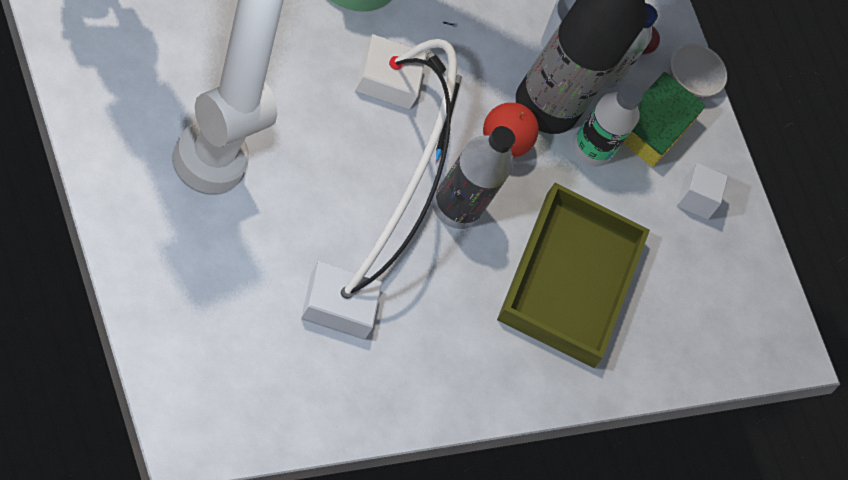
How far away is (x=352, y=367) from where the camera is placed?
394.4cm

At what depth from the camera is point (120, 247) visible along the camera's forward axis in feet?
12.858

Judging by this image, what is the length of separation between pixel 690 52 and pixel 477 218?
1.439 ft

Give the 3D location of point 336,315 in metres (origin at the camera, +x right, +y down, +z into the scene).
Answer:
(-0.105, 0.090, 3.934)

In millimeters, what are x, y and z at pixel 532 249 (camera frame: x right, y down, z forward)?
(134, 12, 4078)

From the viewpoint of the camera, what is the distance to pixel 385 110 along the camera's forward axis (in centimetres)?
414.3

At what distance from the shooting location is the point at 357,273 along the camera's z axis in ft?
12.947

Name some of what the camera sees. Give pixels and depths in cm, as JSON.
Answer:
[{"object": "sponge", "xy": [662, 118], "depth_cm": 423.2}, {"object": "tray", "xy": [574, 275], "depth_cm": 411.1}]

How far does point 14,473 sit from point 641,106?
986 millimetres

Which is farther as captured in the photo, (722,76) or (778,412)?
(778,412)

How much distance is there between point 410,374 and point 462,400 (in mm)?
70

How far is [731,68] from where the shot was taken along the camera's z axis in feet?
17.024

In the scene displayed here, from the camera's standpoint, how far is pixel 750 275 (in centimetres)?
420.4

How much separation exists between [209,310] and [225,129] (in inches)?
8.63

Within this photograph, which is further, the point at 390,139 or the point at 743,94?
the point at 743,94

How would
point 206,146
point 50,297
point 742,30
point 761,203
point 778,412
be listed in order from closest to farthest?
point 206,146 < point 761,203 < point 50,297 < point 778,412 < point 742,30

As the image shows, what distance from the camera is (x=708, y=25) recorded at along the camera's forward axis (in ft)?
17.113

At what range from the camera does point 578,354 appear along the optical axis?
13.268 feet
